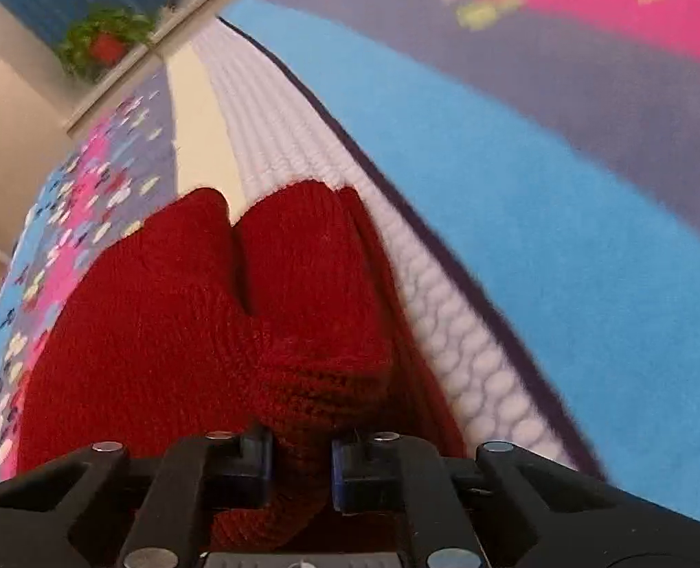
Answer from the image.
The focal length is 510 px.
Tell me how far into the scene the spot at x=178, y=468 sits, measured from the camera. 81 millimeters
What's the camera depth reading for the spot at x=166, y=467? 81 millimeters
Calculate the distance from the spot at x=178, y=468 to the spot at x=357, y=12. 736 millimeters
